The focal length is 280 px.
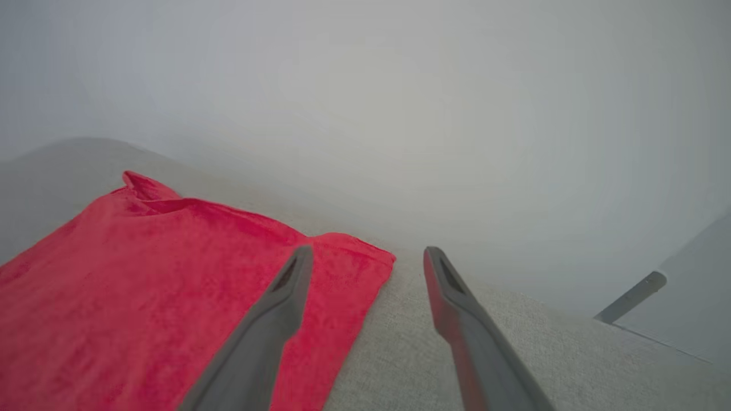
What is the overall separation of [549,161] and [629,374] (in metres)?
0.21

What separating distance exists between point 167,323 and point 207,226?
4.27 inches

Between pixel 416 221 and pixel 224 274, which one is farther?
pixel 416 221

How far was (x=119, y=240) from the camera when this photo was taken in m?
0.28

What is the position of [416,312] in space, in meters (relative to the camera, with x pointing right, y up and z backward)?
(0.045, -0.093, -0.246)

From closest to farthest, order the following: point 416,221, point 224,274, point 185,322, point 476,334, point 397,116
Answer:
point 476,334 < point 185,322 < point 224,274 < point 397,116 < point 416,221

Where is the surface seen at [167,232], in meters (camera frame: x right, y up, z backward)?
(-0.204, -0.028, -0.290)

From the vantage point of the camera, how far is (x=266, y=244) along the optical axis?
0.953 ft

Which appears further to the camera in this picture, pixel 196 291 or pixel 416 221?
pixel 416 221

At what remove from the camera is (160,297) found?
237 millimetres

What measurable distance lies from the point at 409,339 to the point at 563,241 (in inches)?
11.15

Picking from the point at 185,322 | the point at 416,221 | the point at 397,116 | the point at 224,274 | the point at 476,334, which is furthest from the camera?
the point at 416,221

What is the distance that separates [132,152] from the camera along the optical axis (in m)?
0.41

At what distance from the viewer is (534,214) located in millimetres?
373

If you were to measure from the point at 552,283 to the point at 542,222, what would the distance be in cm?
12.0

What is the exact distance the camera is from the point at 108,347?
201 mm

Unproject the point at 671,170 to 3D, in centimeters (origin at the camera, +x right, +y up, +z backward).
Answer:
(31.2, 3.5, -27.4)

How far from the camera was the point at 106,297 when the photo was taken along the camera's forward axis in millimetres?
230

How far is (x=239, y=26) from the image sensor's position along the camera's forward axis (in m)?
0.38

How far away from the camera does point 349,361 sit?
0.21 meters

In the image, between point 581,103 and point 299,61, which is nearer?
point 581,103

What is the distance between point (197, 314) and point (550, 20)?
396mm

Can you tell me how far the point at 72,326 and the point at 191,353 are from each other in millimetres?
102
